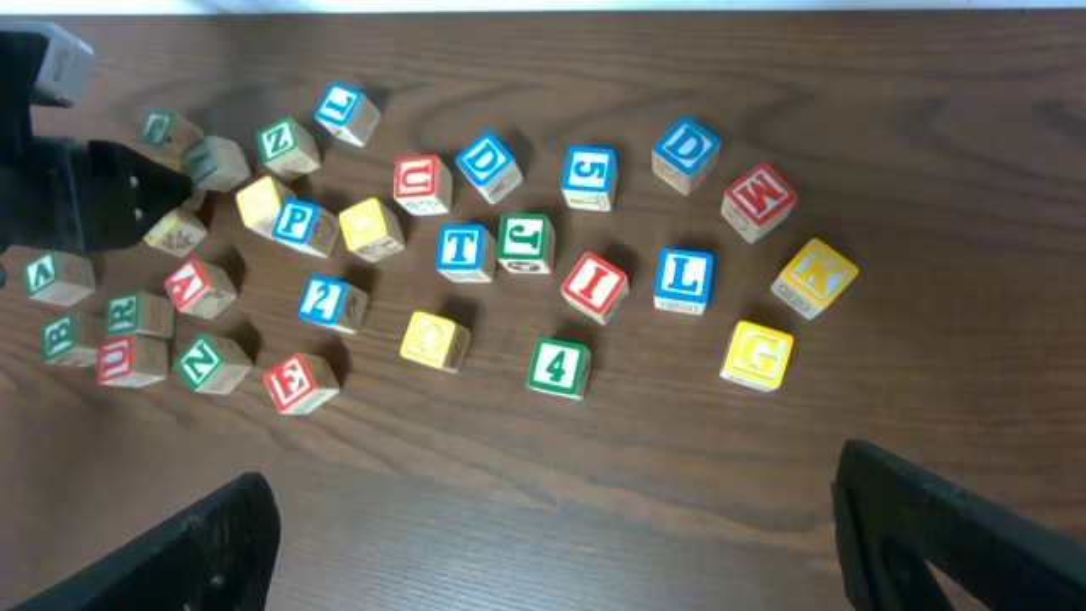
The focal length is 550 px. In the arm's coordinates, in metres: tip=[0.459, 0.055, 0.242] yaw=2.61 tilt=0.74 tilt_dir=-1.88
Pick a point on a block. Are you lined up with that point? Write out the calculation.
Block: at (811, 280)
Where the gripper would land if lowered straight down: (620, 480)
Error right in the picture ≈ 0.110 m
Error up in the picture ≈ 0.107 m
Picture right, in the arm's axes = (cos(yaw), sin(yaw)) = (cos(2.61), sin(2.61)) = (-0.862, 0.507)
Picture up, in the arm's axes = (-sin(yaw), cos(yaw)) = (-0.507, -0.862)
Move = error right × picture right + error up × picture up = 0.110 × (-0.862, 0.507) + 0.107 × (-0.507, -0.862) = (-0.149, -0.036) m
Goal = tip + move = (0.459, 0.055) + (-0.149, -0.036) = (0.310, 0.019) m
Distance to move = √((-0.149)² + (-0.036)²) = 0.153 m
Lined up (within 0.02 m)? 0.153 ≥ 0.02, so no
